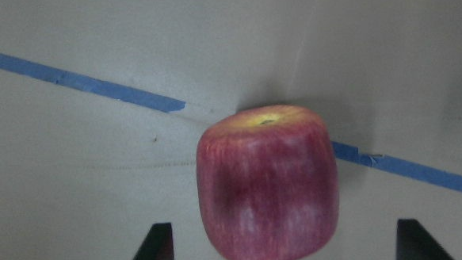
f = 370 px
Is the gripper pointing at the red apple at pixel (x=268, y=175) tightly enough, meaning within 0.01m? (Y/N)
N

